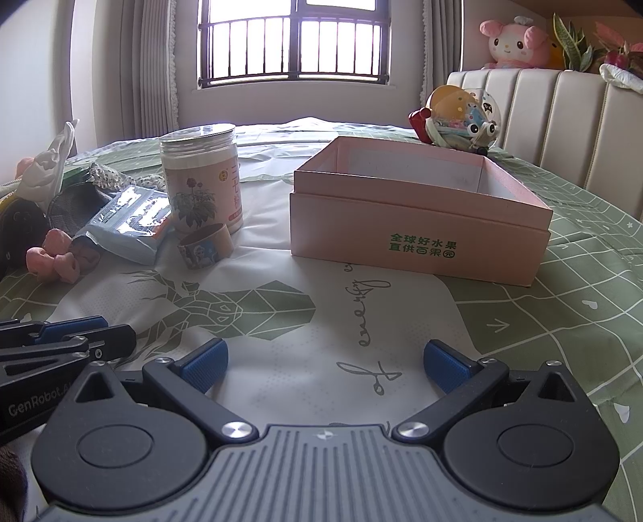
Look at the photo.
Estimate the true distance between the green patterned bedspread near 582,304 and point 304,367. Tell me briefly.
223 millimeters
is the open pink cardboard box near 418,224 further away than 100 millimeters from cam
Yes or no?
Yes
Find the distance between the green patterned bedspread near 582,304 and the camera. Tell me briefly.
It's roughly 176 millimeters from the lens.
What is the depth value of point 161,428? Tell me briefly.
Point 161,428 sits about 50 millimeters away.
